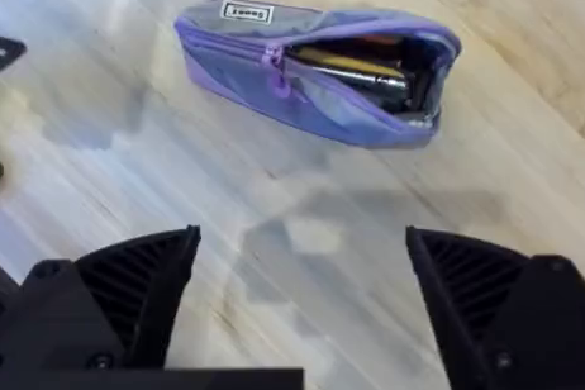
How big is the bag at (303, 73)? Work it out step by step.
Physical span: about 21.1 cm
Edges: (186, 66), (443, 82)
Span in pixels = sqrt((443 - 186)^2 + (82 - 66)^2) = 257 px
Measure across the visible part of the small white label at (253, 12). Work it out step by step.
Physical span: about 3.9 cm
Edges: (222, 8), (271, 15)
Span in pixels = sqrt((271 - 222)^2 + (15 - 8)^2) = 49 px
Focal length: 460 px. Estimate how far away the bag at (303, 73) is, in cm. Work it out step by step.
Distance = focal length * physical span / span in pixels = 460 * 21.1 / 257 = 37.8 cm
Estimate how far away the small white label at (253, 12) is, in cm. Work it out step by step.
Distance = focal length * physical span / span in pixels = 460 * 3.9 / 49 = 36.6 cm
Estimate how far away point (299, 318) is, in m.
0.42
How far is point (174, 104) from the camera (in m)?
0.42
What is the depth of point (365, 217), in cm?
41.2
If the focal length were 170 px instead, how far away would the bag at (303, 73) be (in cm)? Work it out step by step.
Distance = focal length * physical span / span in pixels = 170 * 21.1 / 257 = 14.0 cm
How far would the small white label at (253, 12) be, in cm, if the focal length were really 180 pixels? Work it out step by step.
Distance = focal length * physical span / span in pixels = 180 * 3.9 / 49 = 14.3 cm
